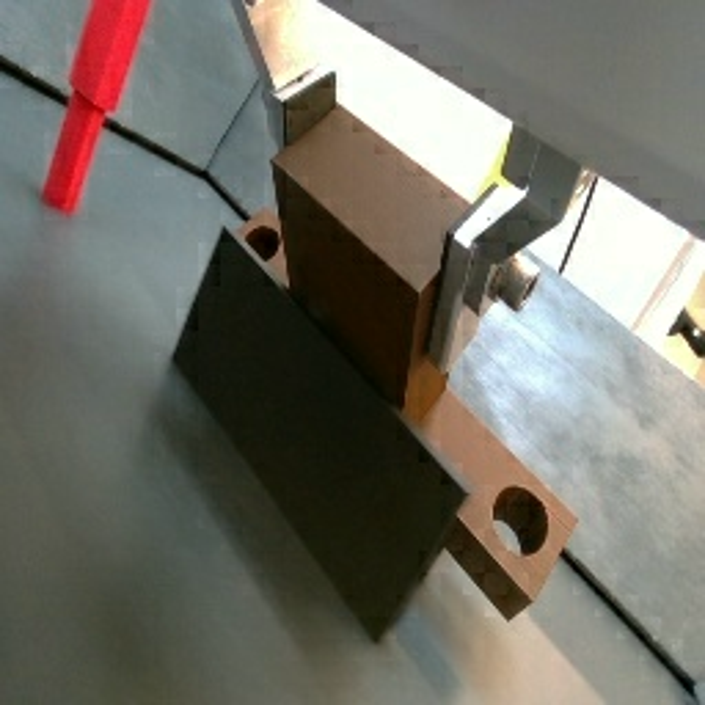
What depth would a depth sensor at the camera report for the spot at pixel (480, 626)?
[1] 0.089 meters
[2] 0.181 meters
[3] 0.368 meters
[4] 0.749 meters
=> [2]
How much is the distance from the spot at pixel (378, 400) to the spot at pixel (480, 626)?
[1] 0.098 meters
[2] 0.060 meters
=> [1]
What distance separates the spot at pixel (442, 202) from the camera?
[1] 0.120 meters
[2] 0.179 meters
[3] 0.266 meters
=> [1]
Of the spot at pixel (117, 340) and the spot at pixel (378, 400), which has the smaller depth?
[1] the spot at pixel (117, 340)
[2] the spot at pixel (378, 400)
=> [2]
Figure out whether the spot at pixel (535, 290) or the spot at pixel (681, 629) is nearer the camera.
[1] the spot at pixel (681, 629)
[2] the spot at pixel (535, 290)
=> [1]
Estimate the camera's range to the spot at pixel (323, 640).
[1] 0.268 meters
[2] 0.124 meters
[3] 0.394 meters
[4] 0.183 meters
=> [2]
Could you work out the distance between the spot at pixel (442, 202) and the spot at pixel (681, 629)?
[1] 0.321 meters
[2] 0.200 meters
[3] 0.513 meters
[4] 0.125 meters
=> [1]
